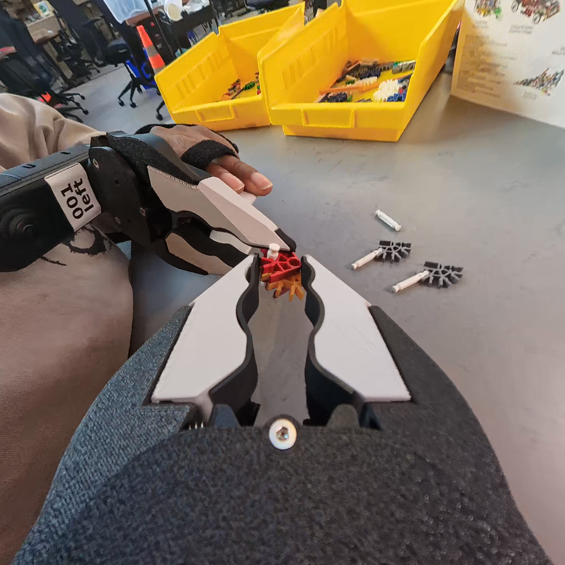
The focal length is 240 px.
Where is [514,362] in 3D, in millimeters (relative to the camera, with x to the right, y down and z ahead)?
(159, 55, 163)

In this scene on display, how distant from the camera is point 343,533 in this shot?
0.129 ft

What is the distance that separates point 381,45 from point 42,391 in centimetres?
69.4

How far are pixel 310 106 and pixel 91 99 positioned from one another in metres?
5.510

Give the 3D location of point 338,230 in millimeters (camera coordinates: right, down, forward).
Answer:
(63, -58, 266)

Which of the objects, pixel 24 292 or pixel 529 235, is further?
pixel 529 235

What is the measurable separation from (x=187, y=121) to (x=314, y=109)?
28.4 centimetres

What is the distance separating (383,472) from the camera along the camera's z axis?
0.152 feet

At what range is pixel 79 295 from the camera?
8.06 inches

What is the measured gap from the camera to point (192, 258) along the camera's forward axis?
182 millimetres

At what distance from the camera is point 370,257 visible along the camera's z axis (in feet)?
0.753

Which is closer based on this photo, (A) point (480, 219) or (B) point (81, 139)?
(A) point (480, 219)

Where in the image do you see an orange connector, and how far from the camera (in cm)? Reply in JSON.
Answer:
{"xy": [287, 287], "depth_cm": 13.7}

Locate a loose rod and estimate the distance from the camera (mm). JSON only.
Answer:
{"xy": [387, 220], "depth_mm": 250}

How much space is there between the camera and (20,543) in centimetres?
12.4

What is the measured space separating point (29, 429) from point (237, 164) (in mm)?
203

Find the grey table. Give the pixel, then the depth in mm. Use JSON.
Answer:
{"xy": [428, 336], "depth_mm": 184}

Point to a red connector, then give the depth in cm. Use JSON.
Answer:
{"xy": [279, 263], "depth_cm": 13.7}

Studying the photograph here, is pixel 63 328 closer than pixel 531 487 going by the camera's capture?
No

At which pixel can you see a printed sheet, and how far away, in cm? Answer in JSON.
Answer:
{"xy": [513, 55], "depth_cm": 27.4}

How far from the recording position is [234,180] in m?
0.155

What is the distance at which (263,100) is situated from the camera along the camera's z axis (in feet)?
1.299
